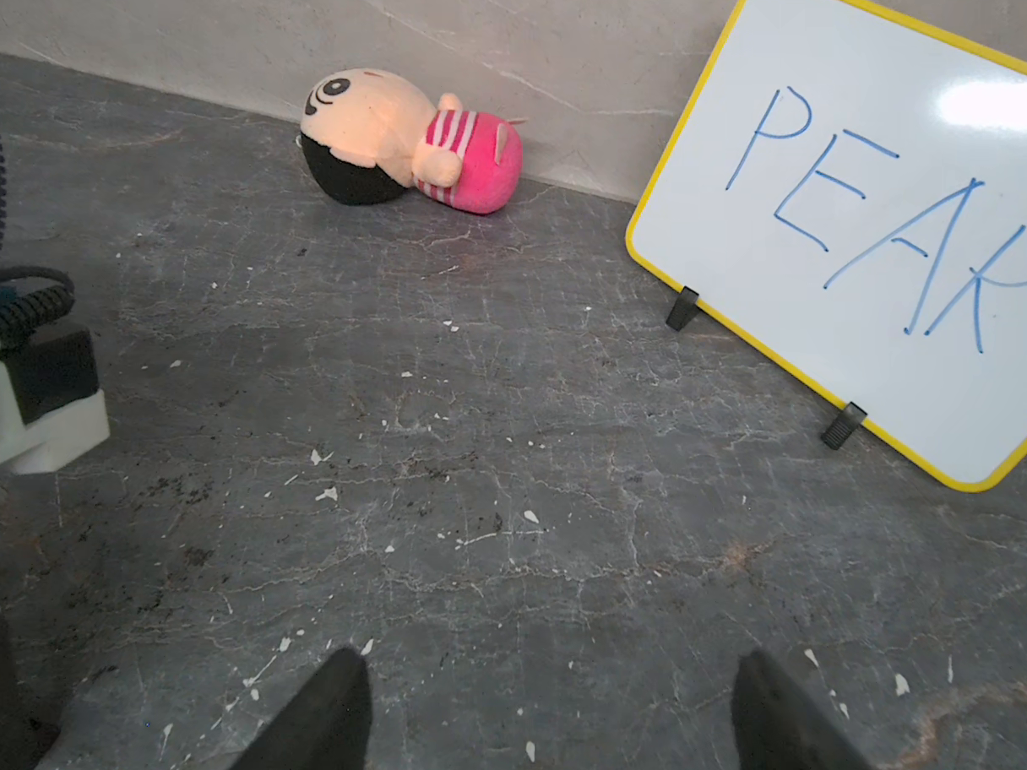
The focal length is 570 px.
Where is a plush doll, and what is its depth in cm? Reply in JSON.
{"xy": [384, 143], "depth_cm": 43.3}
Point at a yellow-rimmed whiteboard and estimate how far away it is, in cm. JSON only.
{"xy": [937, 219], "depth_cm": 34.9}
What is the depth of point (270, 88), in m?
0.565
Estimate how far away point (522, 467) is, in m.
0.339
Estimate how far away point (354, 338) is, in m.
0.383
